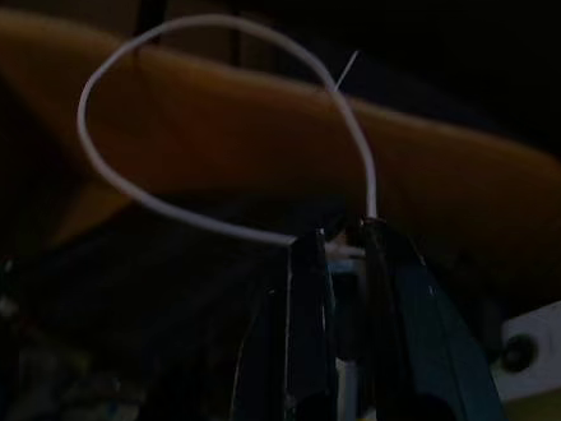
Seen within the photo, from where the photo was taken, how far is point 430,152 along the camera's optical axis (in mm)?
295

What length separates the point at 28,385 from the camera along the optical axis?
360 mm

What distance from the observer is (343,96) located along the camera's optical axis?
30.1 centimetres

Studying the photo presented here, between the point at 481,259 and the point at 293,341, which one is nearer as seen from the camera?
the point at 293,341

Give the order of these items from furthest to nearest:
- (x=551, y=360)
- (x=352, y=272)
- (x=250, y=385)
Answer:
(x=551, y=360) → (x=352, y=272) → (x=250, y=385)

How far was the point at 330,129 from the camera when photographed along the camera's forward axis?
30.3cm

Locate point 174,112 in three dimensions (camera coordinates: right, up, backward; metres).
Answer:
(-0.069, 0.063, -0.336)

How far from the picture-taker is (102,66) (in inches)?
12.53

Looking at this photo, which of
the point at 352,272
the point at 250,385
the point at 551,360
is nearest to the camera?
the point at 250,385

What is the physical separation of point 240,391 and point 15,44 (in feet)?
1.104

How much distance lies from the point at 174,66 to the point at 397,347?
269 mm

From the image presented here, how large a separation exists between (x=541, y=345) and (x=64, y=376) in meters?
0.299

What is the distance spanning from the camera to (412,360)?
0.244 ft

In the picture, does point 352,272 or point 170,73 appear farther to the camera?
point 170,73

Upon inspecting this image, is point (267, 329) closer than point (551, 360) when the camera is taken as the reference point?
Yes

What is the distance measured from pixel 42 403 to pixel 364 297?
0.327 metres

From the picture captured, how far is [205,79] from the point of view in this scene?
31.0cm

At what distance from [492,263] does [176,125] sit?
22.8 centimetres

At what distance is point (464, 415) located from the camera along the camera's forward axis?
0.069 m

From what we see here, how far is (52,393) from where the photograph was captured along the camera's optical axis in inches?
13.96

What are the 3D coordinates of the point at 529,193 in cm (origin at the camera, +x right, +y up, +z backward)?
(14.3, 1.0, -29.3)

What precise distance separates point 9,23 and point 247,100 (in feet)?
0.547

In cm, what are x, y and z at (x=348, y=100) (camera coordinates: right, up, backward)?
(4.0, 6.5, -30.1)
